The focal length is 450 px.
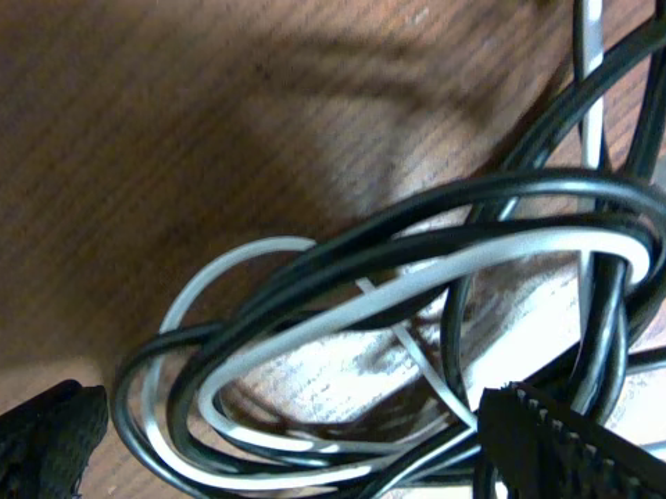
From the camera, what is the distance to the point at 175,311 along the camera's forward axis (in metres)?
0.108

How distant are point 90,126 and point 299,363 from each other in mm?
77

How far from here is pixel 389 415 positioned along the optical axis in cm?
13.2

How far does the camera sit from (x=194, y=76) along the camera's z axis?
0.317 feet

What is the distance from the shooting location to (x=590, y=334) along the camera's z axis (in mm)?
96

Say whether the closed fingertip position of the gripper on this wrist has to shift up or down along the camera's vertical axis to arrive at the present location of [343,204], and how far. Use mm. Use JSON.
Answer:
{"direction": "up", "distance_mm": 45}

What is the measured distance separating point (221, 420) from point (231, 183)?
6.1 centimetres

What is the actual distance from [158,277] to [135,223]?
0.047ft

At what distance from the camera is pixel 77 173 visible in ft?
0.316

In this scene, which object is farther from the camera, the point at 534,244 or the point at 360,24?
the point at 360,24

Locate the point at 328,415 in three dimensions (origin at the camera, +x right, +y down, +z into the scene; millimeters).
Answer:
(-2, 47, 127)

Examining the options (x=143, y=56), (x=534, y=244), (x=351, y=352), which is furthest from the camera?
(x=351, y=352)

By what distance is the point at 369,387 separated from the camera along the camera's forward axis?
128 millimetres

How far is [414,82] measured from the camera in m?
0.108

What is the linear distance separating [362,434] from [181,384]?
0.065 metres

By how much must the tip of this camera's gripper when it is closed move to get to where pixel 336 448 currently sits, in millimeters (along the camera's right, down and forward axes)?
(10, 22, 32)

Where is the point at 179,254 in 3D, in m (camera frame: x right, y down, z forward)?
(-0.037, 0.001, 0.106)

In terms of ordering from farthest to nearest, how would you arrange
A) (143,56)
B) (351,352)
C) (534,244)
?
(351,352) > (143,56) > (534,244)

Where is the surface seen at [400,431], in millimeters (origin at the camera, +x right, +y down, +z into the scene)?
(19, 54, 134)

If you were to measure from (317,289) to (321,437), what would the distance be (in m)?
0.070

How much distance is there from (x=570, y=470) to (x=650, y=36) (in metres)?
0.087

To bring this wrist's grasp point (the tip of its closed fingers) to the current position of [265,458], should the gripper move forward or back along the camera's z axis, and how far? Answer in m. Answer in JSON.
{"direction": "forward", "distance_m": 0.025}

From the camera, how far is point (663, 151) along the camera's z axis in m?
0.128

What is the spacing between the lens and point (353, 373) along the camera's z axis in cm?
12.5

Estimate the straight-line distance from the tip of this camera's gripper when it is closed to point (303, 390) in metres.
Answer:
0.029

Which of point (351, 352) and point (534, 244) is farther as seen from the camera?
point (351, 352)

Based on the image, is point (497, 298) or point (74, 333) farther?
point (497, 298)
